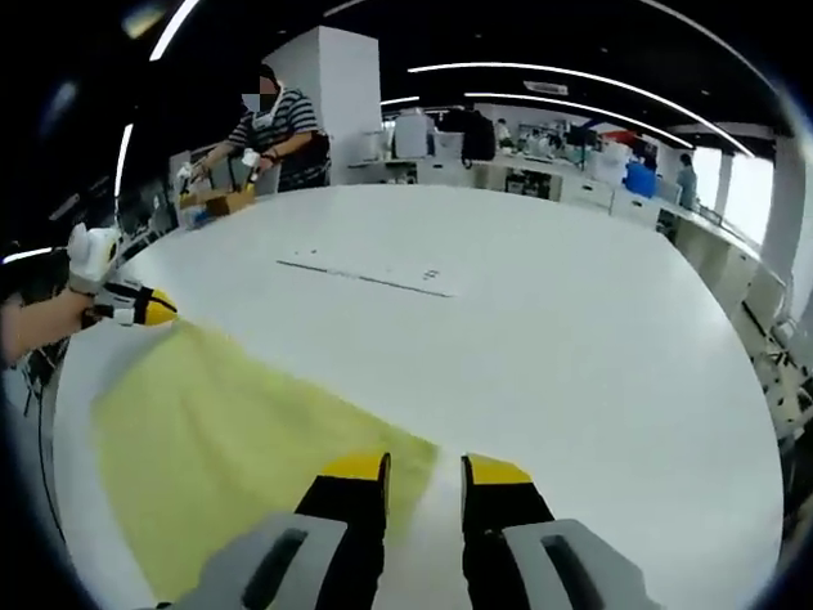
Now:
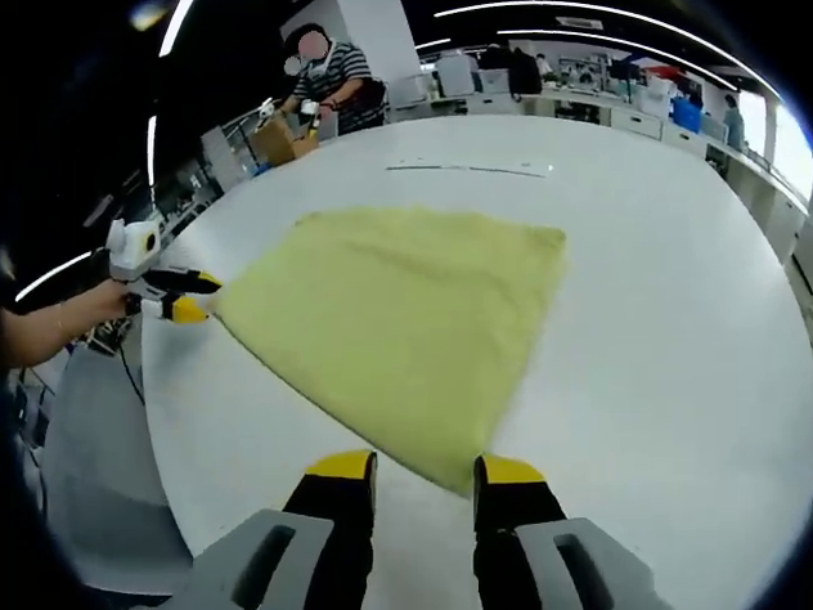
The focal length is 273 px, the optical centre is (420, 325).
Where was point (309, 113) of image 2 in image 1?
[248, 165]
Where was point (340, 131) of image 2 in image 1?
[280, 188]
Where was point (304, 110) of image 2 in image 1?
[244, 159]
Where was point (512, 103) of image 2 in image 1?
[462, 170]
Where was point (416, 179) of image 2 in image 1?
[296, 289]
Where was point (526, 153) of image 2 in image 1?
[443, 251]
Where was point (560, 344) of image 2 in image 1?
out of view
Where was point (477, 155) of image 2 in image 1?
[382, 251]
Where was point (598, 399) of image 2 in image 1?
out of view
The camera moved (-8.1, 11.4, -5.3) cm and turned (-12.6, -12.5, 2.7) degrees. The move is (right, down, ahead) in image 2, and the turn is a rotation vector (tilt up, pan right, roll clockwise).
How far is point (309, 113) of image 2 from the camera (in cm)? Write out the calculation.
In image 1: (248, 165)
Lens distortion: too large to triangulate
Depth ~ 87.9 cm
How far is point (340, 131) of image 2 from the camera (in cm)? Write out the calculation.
In image 1: (280, 188)
Lens distortion: too large to triangulate
Depth ~ 117.2 cm
